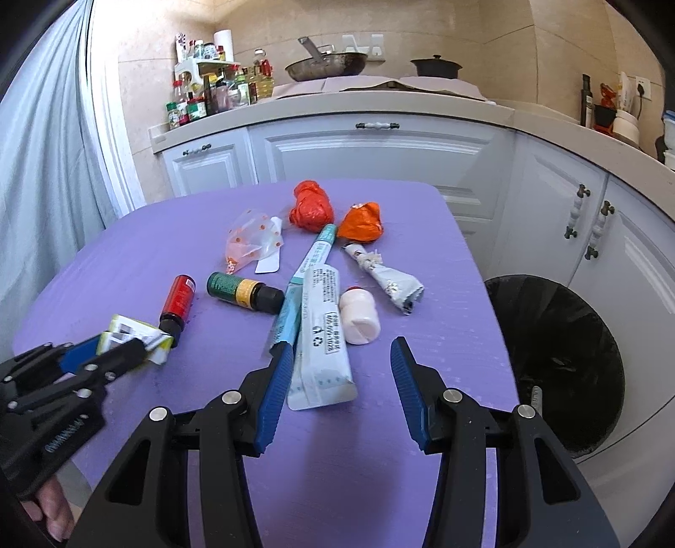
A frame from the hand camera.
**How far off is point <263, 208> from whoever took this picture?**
About 0.371 m.

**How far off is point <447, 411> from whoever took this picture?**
About 0.071 m.

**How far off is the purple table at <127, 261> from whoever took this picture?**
About 0.294 m.

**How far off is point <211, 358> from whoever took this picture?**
About 0.167 m.

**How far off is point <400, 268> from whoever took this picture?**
About 0.232 m.

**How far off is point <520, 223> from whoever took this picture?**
About 0.594 m.

